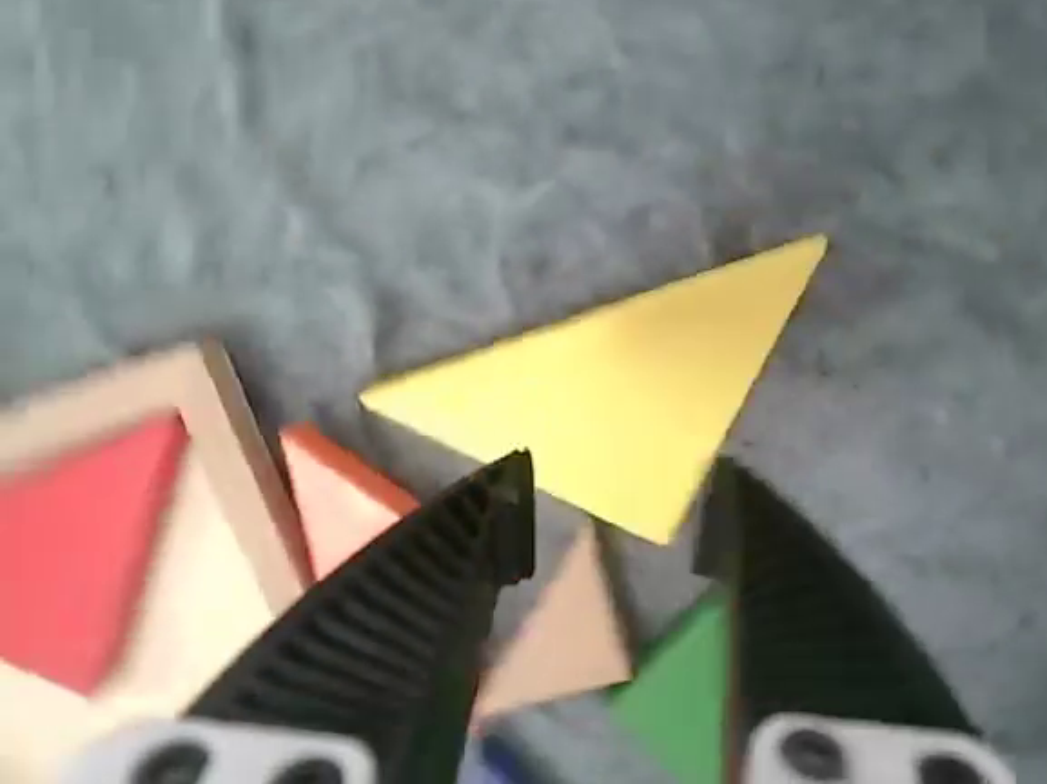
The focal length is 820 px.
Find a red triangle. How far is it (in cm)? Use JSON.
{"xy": [78, 516], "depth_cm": 17.3}
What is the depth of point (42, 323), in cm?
17.6
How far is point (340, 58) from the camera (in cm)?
16.0
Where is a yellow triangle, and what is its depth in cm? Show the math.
Position in the image: (623, 394)
Edge pixels: (590, 310), (668, 539)
Size in pixels = sqrt((668 - 590)^2 + (539 - 310)^2) = 242 px
Real size: about 5.0 cm
Distance from the camera = focal length * real size / size in pixels = 820 * 5.0 / 242 = 16.9 cm
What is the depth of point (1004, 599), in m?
0.169
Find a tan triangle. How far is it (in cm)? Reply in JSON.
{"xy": [567, 652], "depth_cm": 17.4}
